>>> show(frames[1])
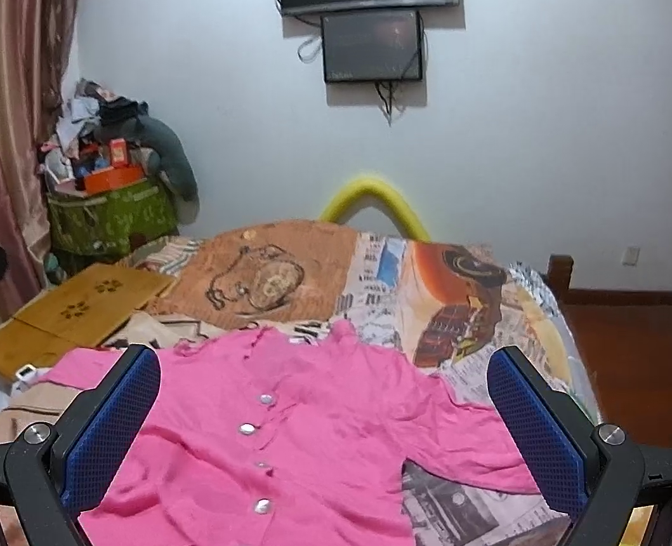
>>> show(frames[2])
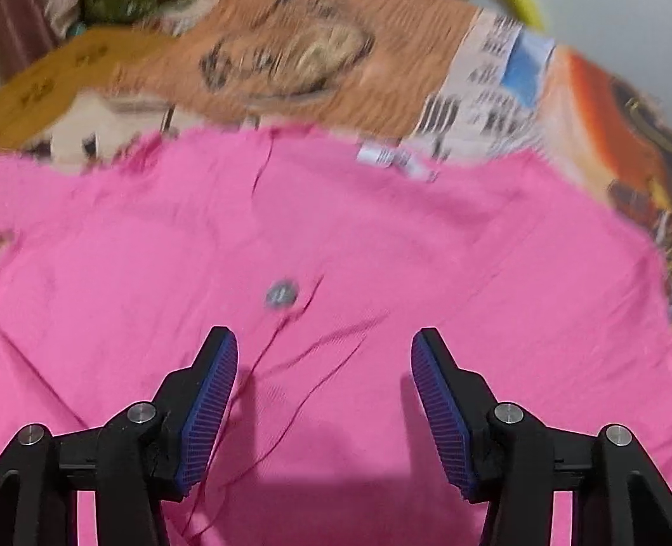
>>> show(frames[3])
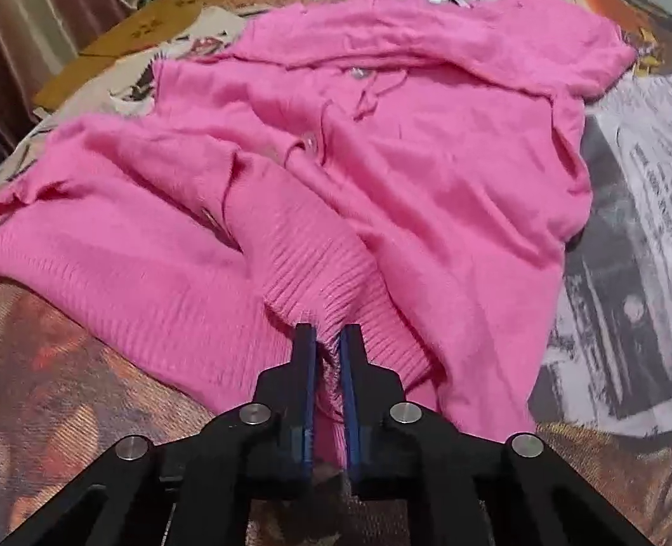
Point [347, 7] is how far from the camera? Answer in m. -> 0.35 meters.
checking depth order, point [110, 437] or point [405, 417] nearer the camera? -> Point [405, 417].
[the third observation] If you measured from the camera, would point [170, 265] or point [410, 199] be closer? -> Point [170, 265].
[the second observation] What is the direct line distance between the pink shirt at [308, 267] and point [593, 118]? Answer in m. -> 0.39 meters.
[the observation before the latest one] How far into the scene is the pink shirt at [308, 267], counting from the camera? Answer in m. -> 0.17 meters.
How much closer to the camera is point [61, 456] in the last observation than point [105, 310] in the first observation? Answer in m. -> 0.72 meters.
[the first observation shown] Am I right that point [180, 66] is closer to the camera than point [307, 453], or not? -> No.
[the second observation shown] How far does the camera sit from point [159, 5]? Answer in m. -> 0.83 meters.
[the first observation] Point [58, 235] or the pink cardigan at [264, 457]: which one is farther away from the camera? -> Point [58, 235].
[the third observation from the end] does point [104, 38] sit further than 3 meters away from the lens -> No.
